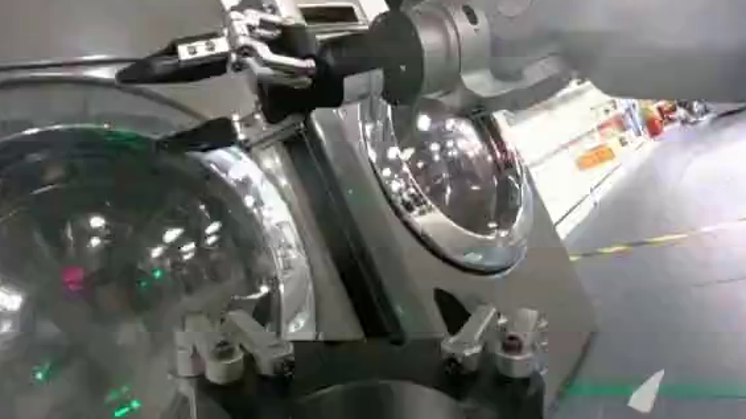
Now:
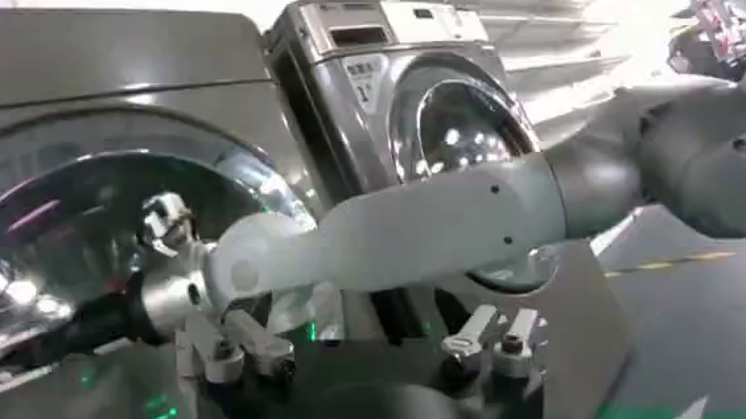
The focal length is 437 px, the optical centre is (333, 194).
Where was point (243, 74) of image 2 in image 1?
hidden
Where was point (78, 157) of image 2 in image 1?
[25, 130]
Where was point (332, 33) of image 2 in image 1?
[301, 10]
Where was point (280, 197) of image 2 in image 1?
[251, 183]
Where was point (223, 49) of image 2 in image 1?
[187, 22]
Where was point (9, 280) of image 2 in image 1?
out of view
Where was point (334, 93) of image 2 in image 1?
hidden
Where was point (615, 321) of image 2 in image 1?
[579, 303]
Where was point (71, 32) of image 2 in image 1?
out of view
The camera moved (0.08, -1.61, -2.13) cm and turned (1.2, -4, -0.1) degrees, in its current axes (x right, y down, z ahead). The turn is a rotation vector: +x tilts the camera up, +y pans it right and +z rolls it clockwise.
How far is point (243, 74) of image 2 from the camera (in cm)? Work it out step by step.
Match in image 1: hidden, so can't triangulate
Depth by eye ≈ 76.7 cm
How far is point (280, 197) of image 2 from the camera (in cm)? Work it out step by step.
Match in image 1: (251, 183)
Lens distortion: small
Without the rotation = (251, 183) rotated by (-1.2, 4, 0.1) degrees = (282, 192)
Parallax in y = 192 - 197 = -5 px, too small to triangulate
Depth by eye ≈ 68.7 cm
